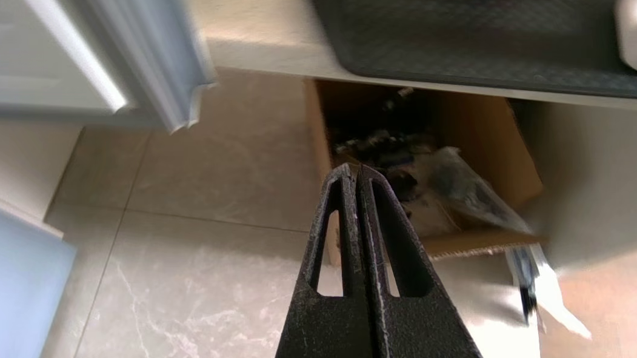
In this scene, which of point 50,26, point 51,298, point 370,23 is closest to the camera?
point 50,26

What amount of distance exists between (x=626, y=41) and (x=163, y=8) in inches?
15.47

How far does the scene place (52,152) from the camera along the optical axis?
1.086m

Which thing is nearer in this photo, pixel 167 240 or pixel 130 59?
pixel 130 59

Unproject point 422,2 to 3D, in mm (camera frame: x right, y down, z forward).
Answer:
(96, -165, 368)

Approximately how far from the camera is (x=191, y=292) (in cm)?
109.8

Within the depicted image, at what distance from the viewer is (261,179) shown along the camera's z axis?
4.147ft

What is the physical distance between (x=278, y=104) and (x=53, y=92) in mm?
1102

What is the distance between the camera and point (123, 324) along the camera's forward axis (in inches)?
41.50

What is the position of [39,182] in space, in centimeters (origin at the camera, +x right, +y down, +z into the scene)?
(-75.1, 0.9, 104.3)

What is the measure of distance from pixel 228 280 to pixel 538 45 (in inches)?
38.68

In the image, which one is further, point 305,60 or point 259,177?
point 259,177

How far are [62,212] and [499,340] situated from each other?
1350 millimetres

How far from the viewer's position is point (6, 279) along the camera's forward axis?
0.856m

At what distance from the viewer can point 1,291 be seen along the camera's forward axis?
84.7 centimetres

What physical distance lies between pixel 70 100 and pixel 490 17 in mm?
376

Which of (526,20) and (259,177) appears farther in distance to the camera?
(259,177)

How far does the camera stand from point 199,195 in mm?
1233

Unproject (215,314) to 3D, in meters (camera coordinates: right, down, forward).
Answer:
(-0.288, 0.378, 1.074)

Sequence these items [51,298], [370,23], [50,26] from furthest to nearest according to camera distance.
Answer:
[51,298] → [370,23] → [50,26]

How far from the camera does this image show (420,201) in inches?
45.77

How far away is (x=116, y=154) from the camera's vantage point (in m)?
1.286

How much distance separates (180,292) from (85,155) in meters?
0.576
